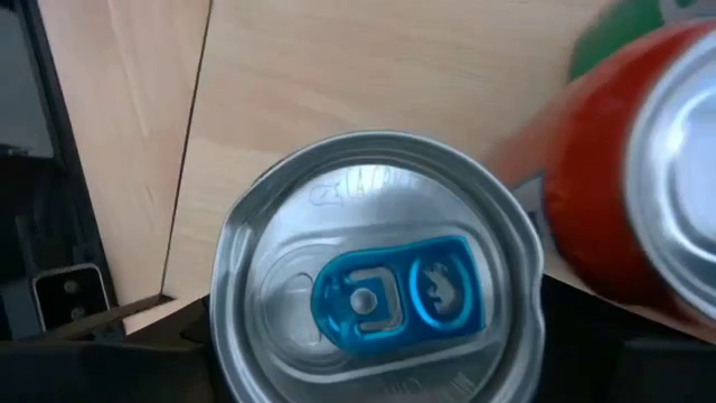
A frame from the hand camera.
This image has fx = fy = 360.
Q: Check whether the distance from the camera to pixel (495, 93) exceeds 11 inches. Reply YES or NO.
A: NO
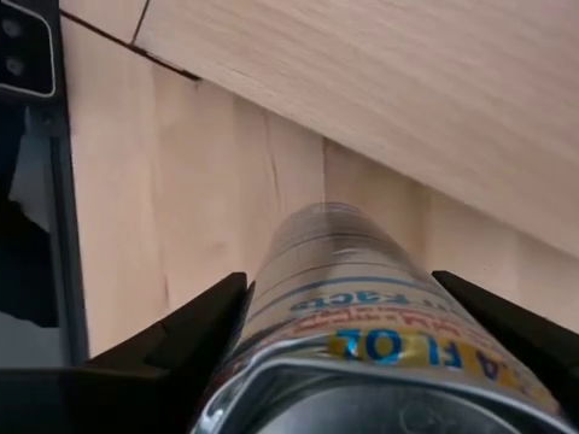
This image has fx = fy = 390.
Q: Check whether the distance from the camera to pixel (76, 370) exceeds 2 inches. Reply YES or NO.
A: NO
